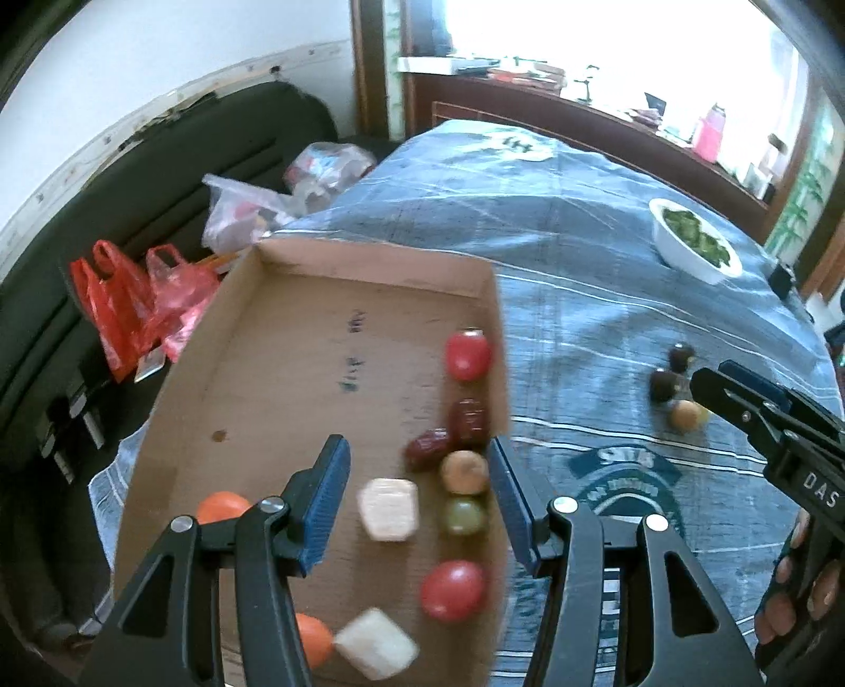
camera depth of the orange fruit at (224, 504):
13.4 centimetres
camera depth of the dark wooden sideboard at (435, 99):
83.1 centimetres
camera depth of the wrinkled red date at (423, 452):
17.7 centimetres
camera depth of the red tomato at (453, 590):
12.5 centimetres
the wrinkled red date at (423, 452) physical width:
2.7 centimetres
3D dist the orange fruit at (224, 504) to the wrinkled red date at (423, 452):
11.4 centimetres
